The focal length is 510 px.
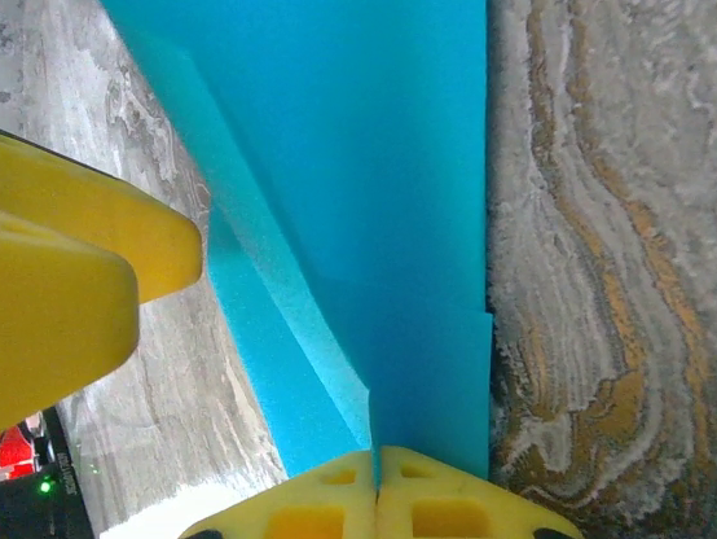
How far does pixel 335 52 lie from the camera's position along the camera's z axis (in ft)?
0.314

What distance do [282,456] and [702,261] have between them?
4.09 inches

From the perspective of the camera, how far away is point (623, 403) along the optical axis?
0.064 meters

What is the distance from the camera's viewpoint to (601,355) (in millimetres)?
66

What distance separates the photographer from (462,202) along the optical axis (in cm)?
8.1

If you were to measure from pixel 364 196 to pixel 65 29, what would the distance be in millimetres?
323

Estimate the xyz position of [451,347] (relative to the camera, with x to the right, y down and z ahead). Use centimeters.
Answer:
(1.5, 1.3, 8.2)

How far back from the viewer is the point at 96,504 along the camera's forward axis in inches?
12.82

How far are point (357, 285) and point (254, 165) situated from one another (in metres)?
0.037

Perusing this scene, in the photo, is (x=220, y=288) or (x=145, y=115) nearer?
(x=220, y=288)

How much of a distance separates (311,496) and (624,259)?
0.054 metres

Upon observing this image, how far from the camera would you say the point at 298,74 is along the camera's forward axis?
10.2 centimetres

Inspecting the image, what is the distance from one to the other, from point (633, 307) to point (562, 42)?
3.7 cm

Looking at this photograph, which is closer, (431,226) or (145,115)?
(431,226)

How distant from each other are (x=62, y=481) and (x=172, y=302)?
27.9cm

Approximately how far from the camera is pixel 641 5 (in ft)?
0.199

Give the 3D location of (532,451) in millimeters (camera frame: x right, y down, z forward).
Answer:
(26, 27, 74)

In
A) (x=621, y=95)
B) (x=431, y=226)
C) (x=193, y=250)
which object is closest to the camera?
(x=621, y=95)

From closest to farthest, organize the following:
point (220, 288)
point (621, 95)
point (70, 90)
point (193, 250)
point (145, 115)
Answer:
point (621, 95) → point (193, 250) → point (220, 288) → point (145, 115) → point (70, 90)

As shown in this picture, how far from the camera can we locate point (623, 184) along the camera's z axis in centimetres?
6.3

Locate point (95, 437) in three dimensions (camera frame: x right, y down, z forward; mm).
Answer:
(-166, 106, 318)

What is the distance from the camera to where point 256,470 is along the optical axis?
14.5 centimetres

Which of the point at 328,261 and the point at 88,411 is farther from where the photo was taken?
the point at 88,411
